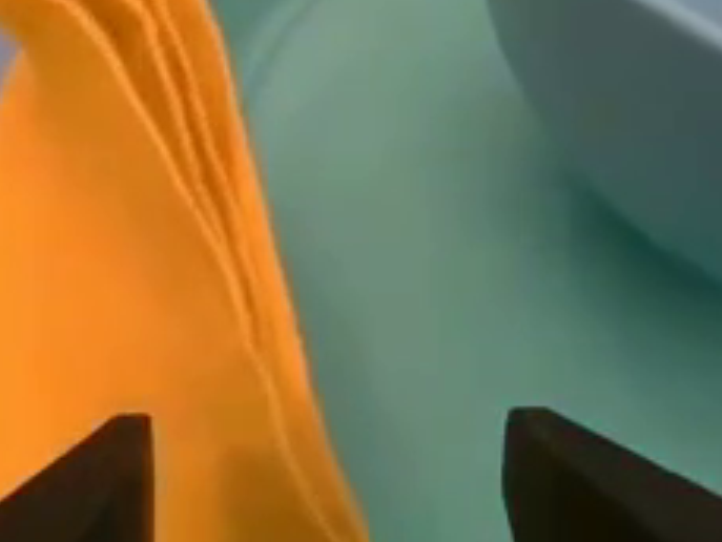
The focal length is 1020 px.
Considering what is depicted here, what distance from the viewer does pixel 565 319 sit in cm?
18.6

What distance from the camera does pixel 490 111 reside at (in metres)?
0.213

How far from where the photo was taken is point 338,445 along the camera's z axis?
16.8 cm

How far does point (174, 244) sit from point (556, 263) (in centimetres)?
8.6

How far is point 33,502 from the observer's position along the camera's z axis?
3.18 inches

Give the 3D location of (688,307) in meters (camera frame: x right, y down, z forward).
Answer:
(0.056, 0.006, 0.187)

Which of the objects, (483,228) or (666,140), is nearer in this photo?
(666,140)

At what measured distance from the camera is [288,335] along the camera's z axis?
125 millimetres

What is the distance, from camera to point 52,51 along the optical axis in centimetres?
13.8

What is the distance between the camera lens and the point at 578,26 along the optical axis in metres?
0.132

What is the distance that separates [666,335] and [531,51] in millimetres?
61

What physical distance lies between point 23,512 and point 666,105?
0.089 meters

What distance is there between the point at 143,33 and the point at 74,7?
1.0 centimetres

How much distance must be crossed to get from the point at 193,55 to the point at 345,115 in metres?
0.070

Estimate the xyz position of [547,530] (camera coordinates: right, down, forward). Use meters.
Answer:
(0.017, 0.024, 0.097)

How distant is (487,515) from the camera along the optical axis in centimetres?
16.3

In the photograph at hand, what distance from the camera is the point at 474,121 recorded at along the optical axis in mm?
211

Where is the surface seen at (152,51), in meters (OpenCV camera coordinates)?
(-0.028, -0.029, 0.133)

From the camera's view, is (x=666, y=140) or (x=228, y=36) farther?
(x=228, y=36)
